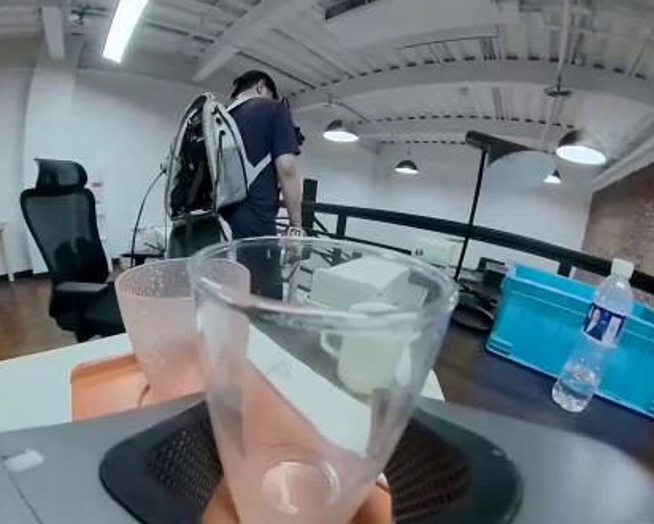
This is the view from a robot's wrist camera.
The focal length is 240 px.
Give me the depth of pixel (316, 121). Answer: 14.2 feet
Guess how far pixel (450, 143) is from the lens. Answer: 15.0 feet
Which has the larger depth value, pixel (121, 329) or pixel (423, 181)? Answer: pixel (423, 181)
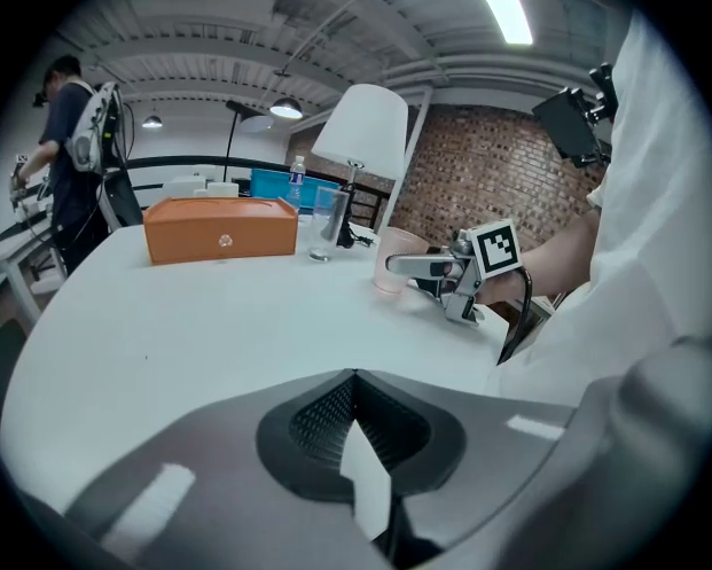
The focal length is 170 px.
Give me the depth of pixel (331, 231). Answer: 1.0 feet
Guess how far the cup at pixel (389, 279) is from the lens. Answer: 0.9 feet
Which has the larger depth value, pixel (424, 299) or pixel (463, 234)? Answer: pixel (424, 299)
